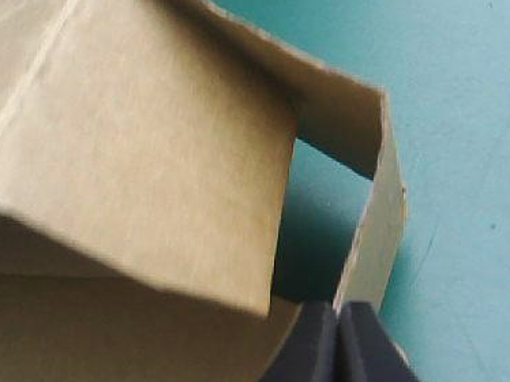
To be in line with the box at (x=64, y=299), the fingertips should slide 0.133 m left.
Projected onto the approach axis, the distance from the fingertips to the box comes to 0.190 m.
